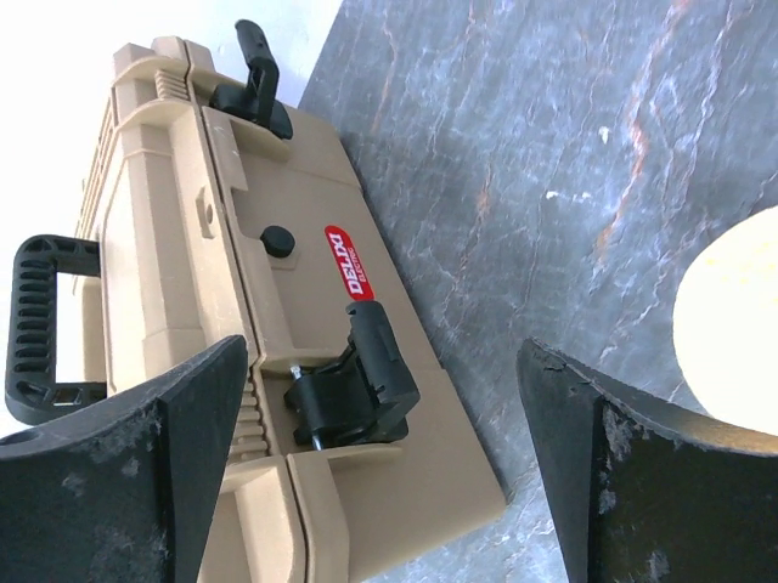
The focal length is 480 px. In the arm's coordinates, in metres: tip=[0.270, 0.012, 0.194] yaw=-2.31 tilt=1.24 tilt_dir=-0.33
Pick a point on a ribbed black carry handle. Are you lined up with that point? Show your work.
Ribbed black carry handle: at (39, 400)
Where the gripper would land if lowered straight down: (631, 356)
Error right in the picture ≈ -0.237 m
Error up in the picture ≈ -0.022 m
Picture right, in the arm's axes = (cos(yaw), sin(yaw)) = (cos(-2.31), sin(-2.31)) = (-0.674, -0.739)
Picture up, in the arm's axes = (-sin(yaw), cos(yaw)) = (0.739, -0.674)
Move = error right × picture right + error up × picture up = -0.237 × (-0.674, -0.739) + (-0.022) × (0.739, -0.674) = (0.143, 0.190) m
Target = tip + move = (0.270, 0.012) + (0.143, 0.190) = (0.413, 0.202) m
Length of the move = √(0.143² + 0.190²) = 0.238 m
Lined up (within 0.02 m)? 0.238 ≥ 0.02, so no
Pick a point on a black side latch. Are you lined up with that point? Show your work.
Black side latch: at (353, 401)
Where the gripper would land if lowered straight down: (631, 356)
Error right in the picture ≈ -0.087 m
Error up in the picture ≈ -0.022 m
Picture right, in the arm's axes = (cos(yaw), sin(yaw)) = (cos(-2.31), sin(-2.31)) = (-0.674, -0.739)
Picture up, in the arm's axes = (-sin(yaw), cos(yaw)) = (0.739, -0.674)
Move = error right × picture right + error up × picture up = -0.087 × (-0.674, -0.739) + (-0.022) × (0.739, -0.674) = (0.042, 0.079) m
Target = tip + move = (0.270, 0.012) + (0.042, 0.079) = (0.312, 0.091) m
Length of the move = √(0.042² + 0.079²) = 0.089 m
Lined up (within 0.02 m)? 0.089 ≥ 0.02, so no
